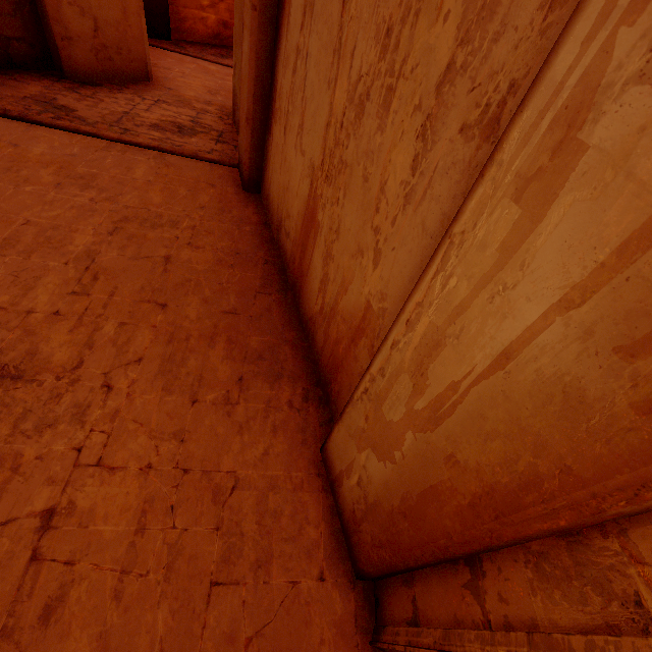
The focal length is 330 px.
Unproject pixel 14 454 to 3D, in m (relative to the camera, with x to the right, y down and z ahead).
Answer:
(-2.33, 0.97, 2.44)

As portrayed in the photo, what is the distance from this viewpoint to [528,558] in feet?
3.95

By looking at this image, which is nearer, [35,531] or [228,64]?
[35,531]

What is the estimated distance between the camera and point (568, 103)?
865 millimetres

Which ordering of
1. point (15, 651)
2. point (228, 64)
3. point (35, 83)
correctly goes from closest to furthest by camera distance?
point (15, 651) < point (35, 83) < point (228, 64)

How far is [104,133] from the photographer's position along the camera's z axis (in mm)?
5809

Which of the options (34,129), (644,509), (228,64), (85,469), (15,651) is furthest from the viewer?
(228,64)

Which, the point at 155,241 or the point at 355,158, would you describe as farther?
the point at 155,241

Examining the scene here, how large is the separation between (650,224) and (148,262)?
448 cm

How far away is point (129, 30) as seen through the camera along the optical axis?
722cm

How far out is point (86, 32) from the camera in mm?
6738

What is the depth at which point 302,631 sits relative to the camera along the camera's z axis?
2178 millimetres

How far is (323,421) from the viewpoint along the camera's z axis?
3.21 m

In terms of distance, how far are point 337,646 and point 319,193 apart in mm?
3571

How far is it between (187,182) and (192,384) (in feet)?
12.8

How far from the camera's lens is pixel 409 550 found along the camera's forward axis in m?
1.74

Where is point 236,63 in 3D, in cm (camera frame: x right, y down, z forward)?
(-181, -534, 663)

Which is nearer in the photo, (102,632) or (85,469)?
(102,632)

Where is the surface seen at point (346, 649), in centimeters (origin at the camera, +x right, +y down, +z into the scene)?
(14, 215, 217)

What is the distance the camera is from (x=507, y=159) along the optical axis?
104cm

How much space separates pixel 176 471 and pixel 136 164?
5.20m

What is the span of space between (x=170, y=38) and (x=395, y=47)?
1339 cm

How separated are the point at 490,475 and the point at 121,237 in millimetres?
4765
